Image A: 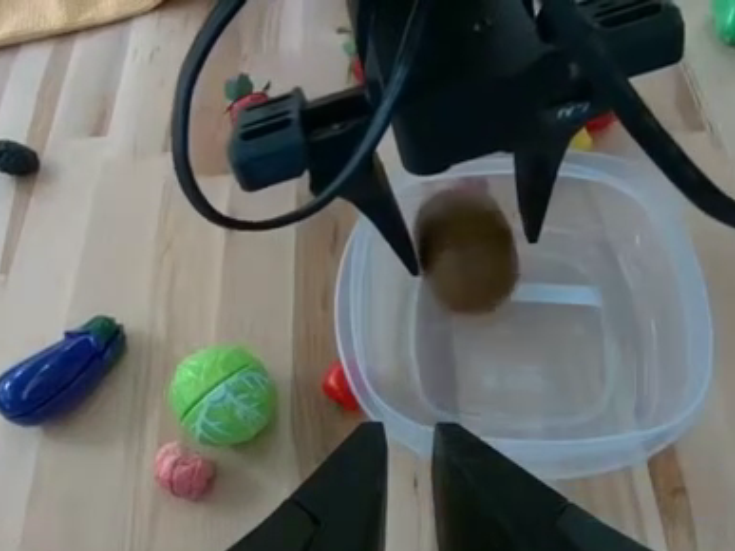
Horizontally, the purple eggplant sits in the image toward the left.
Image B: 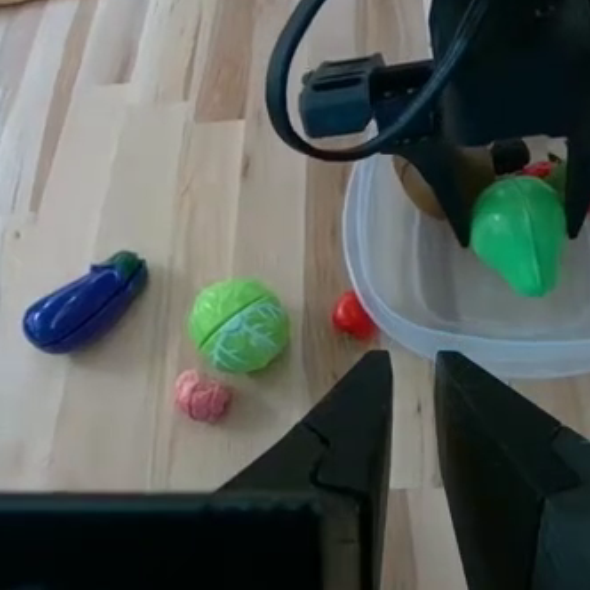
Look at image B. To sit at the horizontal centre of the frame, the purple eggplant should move right.
